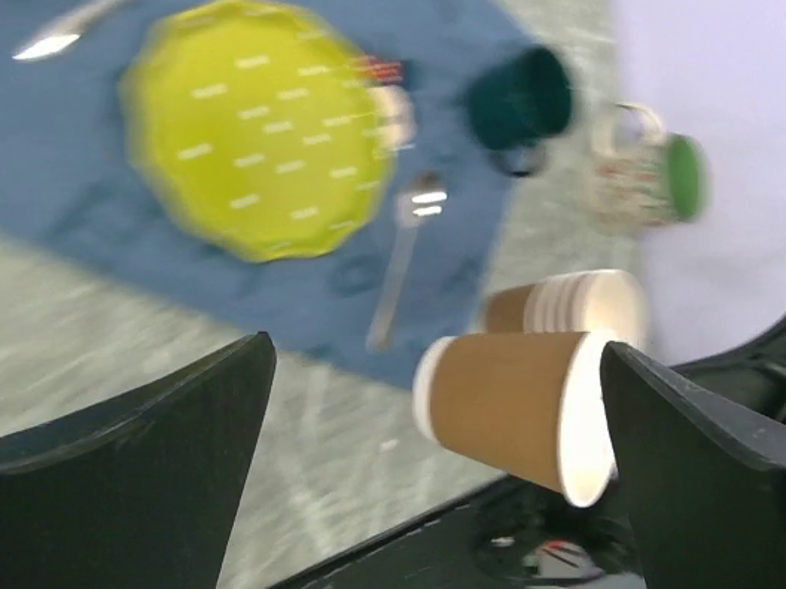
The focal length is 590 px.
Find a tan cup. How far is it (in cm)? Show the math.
Location: (511, 400)
Opposite edges: (514, 333), (514, 475)
Size in pixels = 475 - 333 = 142 px
Actual size ≈ 6.8 cm
Distance = focal length × actual size / size in pixels = 590 × 6.8 / 142 = 28.3 cm
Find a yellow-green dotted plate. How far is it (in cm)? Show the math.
Location: (262, 155)
Opposite edges: (215, 2), (291, 255)
Size in pixels = √((291 - 215)² + (255 - 2)²) = 264 px
Actual size ≈ 18.9 cm
Distance = focal length × actual size / size in pixels = 590 × 18.9 / 264 = 42.2 cm
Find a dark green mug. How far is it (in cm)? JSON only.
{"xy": [521, 115], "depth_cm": 53.3}
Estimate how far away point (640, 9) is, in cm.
77.3
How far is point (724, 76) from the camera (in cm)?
70.5
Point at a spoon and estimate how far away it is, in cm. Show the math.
Location: (422, 200)
Opposite edges: (367, 335), (432, 171)
Size in pixels = √((432 - 367)² + (335 - 171)²) = 176 px
Actual size ≈ 16.1 cm
Distance = focal length × actual size / size in pixels = 590 × 16.1 / 176 = 54.0 cm
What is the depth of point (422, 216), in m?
0.539
